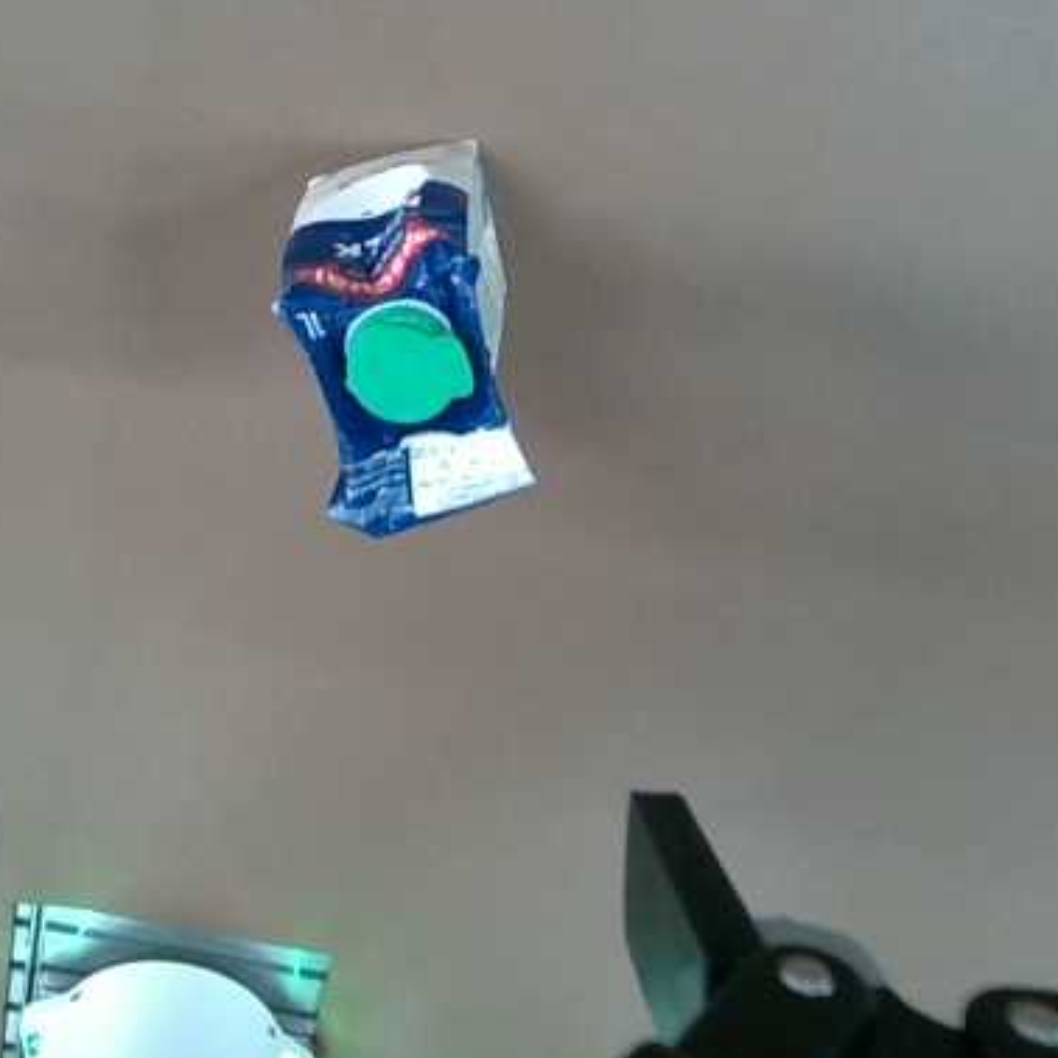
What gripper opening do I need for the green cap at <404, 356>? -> Approx. 34 mm
